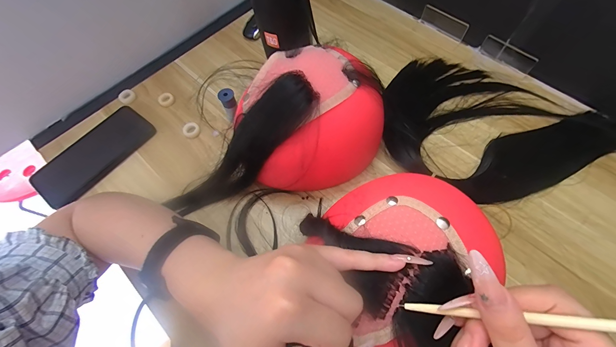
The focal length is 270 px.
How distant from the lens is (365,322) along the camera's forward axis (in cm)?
20.1

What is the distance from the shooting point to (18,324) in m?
0.184

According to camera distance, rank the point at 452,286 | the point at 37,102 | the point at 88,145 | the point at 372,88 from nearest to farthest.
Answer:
the point at 452,286 → the point at 372,88 → the point at 37,102 → the point at 88,145

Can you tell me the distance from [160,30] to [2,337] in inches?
15.60

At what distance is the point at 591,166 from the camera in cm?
35.6

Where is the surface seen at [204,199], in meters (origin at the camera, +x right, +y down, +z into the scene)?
(-0.132, 0.033, 0.346)

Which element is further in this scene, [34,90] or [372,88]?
[34,90]

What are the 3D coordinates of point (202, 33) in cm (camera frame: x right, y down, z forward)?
(-19.4, -25.6, 49.5)

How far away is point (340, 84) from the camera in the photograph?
0.278m

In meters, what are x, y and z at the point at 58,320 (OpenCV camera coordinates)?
(-0.191, 0.112, 0.207)

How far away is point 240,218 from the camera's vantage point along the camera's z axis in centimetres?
34.4

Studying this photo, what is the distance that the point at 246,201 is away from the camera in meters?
0.353

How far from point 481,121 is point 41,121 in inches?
25.58

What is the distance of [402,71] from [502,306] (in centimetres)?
37.6

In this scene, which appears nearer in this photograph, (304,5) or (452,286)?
(452,286)

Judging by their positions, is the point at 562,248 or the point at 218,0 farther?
the point at 218,0

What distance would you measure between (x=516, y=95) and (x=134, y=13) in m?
0.538

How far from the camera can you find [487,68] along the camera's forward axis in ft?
1.414

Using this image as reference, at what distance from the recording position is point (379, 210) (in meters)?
0.223

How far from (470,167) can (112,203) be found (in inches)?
17.11

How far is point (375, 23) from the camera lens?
0.486 meters

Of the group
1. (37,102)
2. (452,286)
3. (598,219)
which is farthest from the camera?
(37,102)

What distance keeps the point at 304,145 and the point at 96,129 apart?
0.341 meters
